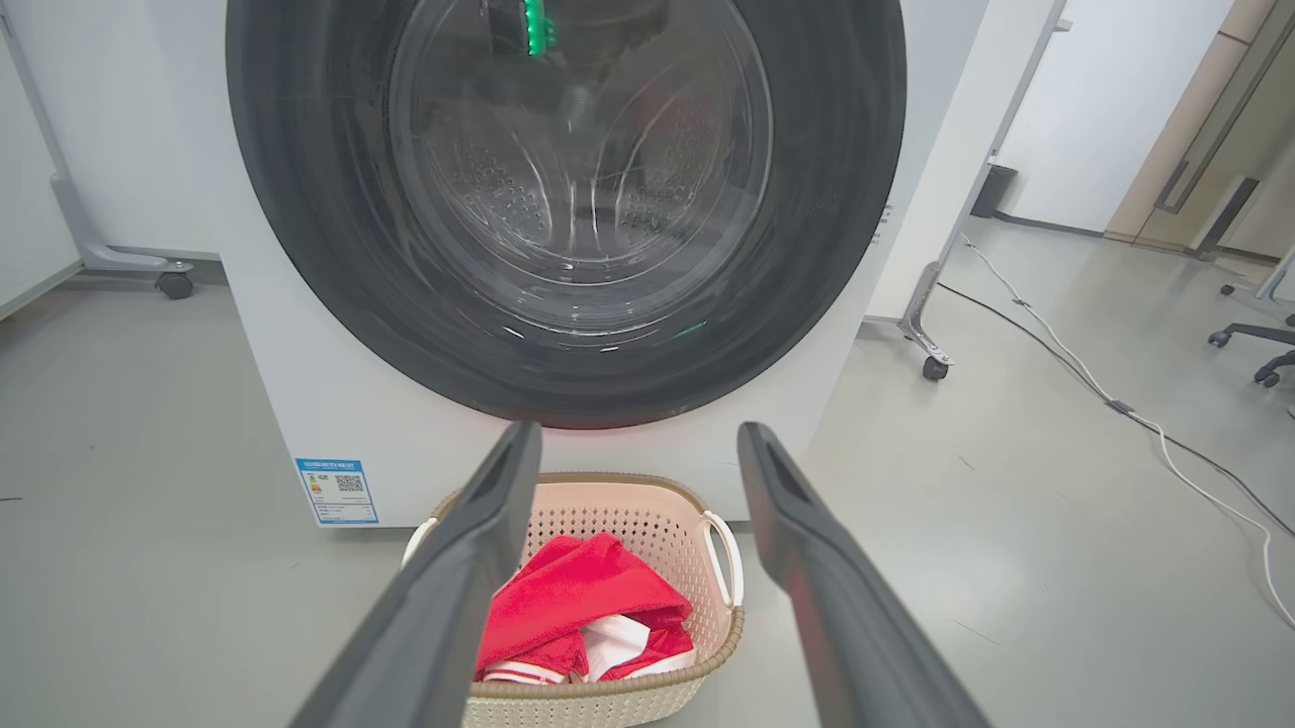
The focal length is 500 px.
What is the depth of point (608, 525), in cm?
54.8
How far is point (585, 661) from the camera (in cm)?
41.8
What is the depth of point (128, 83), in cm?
72.2
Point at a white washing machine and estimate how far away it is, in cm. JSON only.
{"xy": [546, 193], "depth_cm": 41.8}
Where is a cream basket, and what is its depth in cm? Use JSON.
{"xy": [635, 507], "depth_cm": 53.9}
